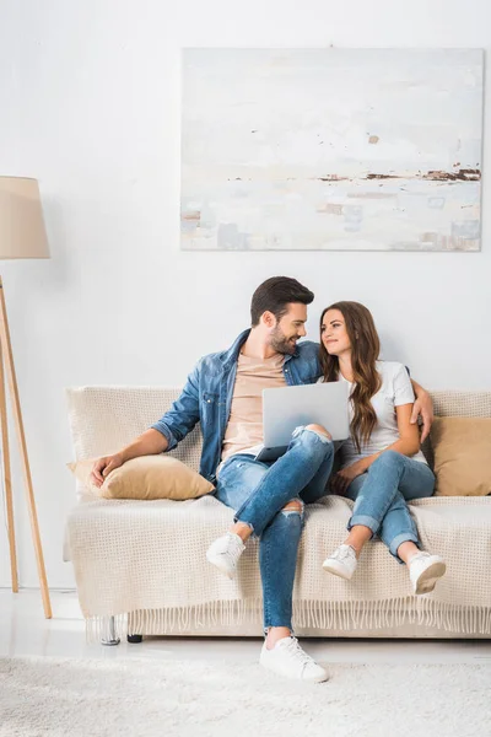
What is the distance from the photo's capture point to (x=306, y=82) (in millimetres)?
3861

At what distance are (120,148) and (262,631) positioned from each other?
1898 millimetres

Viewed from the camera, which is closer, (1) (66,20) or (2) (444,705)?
(2) (444,705)

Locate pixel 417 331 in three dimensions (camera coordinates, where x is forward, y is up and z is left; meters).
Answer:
(3.92, 0.14, -0.65)

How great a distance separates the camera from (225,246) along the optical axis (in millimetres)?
3902

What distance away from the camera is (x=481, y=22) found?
3857 millimetres

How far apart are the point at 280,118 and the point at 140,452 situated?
1.40 m

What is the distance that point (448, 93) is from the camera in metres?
3.86

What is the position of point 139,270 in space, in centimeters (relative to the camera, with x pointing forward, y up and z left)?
(394, 37, 41)

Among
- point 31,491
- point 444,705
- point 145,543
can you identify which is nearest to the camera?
point 444,705

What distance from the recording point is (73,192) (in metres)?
3.93

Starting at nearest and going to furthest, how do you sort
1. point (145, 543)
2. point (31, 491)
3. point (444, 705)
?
point (444, 705), point (145, 543), point (31, 491)

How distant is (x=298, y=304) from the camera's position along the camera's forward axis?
3527 millimetres

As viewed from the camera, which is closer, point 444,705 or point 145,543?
point 444,705

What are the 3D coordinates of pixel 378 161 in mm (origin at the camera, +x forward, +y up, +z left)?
(3865, 775, -499)

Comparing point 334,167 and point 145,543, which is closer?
point 145,543

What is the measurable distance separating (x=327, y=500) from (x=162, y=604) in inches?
25.0

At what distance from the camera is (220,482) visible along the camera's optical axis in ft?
11.0

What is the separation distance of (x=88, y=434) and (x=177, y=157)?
1127mm

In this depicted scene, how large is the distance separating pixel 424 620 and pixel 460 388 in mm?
1056

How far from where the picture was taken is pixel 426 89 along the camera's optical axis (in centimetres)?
385

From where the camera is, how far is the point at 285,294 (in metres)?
3.52

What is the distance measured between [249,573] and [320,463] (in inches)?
15.5
